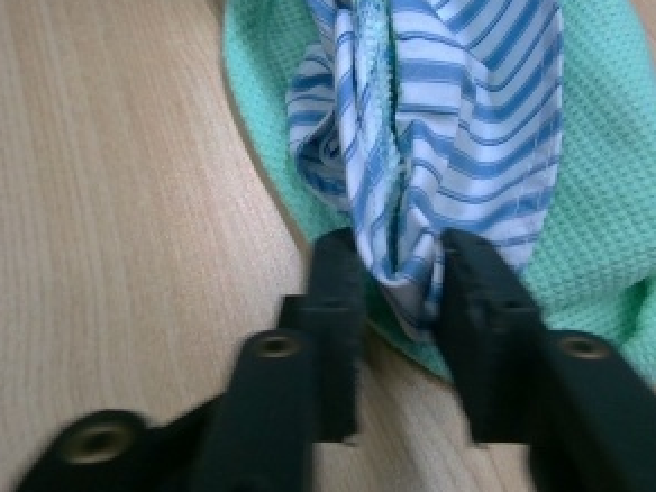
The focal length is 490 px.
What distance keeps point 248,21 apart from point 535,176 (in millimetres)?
86

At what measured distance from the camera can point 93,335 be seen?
0.356 ft

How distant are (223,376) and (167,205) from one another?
0.04 metres

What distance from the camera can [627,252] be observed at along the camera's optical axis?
112 mm

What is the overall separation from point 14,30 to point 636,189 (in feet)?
0.54

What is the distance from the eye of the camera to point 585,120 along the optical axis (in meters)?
0.11

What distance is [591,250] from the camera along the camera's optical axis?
0.363 ft

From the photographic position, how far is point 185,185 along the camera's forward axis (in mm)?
124

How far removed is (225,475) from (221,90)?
0.11m

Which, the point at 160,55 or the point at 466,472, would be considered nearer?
the point at 466,472

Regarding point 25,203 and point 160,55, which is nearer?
point 25,203

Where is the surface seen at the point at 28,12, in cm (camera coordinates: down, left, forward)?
(-6.4, 8.1, 13.6)

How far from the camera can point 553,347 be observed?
0.06 metres

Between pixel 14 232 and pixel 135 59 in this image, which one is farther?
pixel 135 59

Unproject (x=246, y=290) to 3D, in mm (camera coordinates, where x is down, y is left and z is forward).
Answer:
(11, 19, 117)

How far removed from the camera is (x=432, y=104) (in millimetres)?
98

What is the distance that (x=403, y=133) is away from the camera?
9.8 cm

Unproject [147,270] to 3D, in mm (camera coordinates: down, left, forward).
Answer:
(6, 41, 115)

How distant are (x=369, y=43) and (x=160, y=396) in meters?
0.09

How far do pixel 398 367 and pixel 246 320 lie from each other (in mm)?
38

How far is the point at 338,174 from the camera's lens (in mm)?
104
